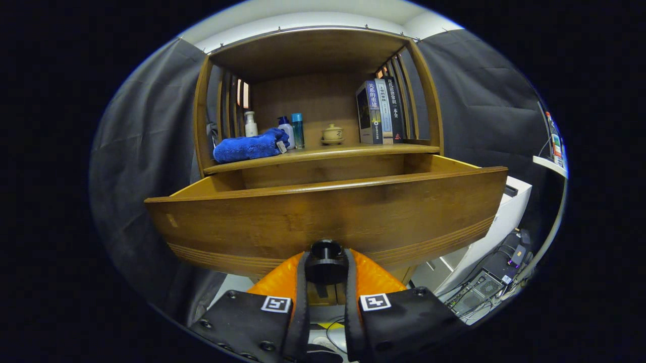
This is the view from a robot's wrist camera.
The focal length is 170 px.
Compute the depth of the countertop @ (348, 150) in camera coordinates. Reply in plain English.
The camera is 320 millimetres from the countertop @ (348, 150).

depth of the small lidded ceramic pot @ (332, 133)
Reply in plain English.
Close to 580 millimetres.

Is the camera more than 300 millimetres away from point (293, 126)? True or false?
true

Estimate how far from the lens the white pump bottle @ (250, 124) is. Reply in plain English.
529 millimetres from the camera.

